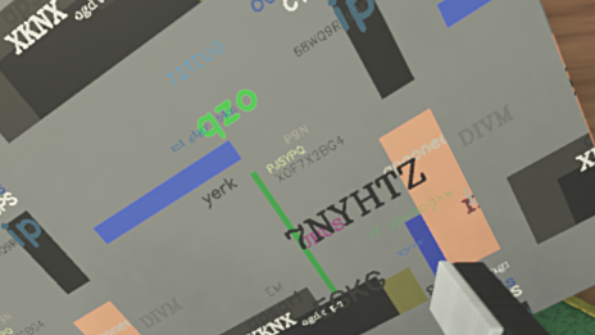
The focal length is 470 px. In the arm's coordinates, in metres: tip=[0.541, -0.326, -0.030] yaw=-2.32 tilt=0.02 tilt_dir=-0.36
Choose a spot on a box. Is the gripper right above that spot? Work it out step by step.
Box: at (231, 150)
Going straight down, the gripper lands at: (211, 190)
Offset right in the image ≈ 0.007 m
Offset up in the image ≈ 0.015 m
Image right, in the arm's axes = (cos(yaw), sin(yaw)) = (cos(-2.32), sin(-2.32)) = (-0.681, -0.732)
Image up, in the arm's axes = (-sin(yaw), cos(yaw)) = (0.732, -0.681)
Move = offset right × image right + offset up × image up = 0.007 × (-0.681, -0.732) + 0.015 × (0.732, -0.681) = (0.006, -0.015) m
Goal = tip + move = (0.541, -0.326) + (0.006, -0.015) = (0.547, -0.341) m
Length of the move = √(0.006² + (-0.015)²) = 0.016 m
Lined up (within 0.02 m)? 0.016 < 0.02, so yes
